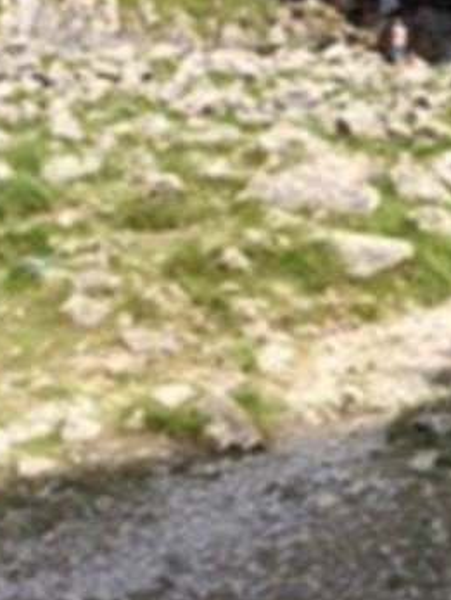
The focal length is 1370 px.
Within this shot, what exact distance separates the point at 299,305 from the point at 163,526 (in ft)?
13.1

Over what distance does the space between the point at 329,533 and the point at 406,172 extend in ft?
24.3

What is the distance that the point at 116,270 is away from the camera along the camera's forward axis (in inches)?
481

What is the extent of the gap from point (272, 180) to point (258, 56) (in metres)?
16.2

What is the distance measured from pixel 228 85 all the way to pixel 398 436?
13678 mm

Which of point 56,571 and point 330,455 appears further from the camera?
point 330,455

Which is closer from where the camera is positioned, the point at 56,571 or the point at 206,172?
the point at 56,571

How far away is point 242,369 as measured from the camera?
10.8 meters

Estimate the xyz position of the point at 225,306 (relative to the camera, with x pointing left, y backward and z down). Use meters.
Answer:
(0.00, -11.69, 0.06)

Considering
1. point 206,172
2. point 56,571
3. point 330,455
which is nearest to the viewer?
point 56,571

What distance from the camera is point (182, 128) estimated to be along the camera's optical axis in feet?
57.5

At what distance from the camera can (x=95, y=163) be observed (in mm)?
15785

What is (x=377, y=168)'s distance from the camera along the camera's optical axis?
15.1 meters

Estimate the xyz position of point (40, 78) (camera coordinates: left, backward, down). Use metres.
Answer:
(3.11, -22.96, -3.71)

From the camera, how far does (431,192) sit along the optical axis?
14.3 metres

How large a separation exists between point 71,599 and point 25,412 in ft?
9.15

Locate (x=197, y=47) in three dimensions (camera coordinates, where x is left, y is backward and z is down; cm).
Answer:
(69, -3329, -618)

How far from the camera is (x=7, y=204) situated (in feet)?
47.0

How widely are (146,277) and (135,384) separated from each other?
180cm

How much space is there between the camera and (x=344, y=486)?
855cm

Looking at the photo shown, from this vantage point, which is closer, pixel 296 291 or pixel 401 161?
pixel 296 291

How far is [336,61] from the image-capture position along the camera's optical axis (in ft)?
93.0

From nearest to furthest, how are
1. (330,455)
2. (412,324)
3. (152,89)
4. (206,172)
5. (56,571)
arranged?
(56,571) < (330,455) < (412,324) < (206,172) < (152,89)
